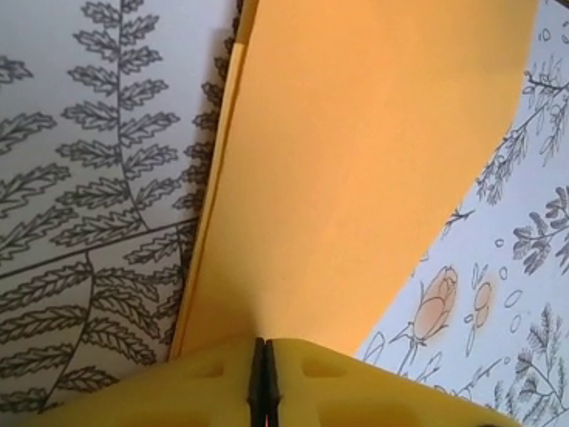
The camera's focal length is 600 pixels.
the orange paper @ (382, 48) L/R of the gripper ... right
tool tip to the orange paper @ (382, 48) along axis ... 30 millimetres
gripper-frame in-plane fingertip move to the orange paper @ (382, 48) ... right 20 millimetres / up 41 millimetres
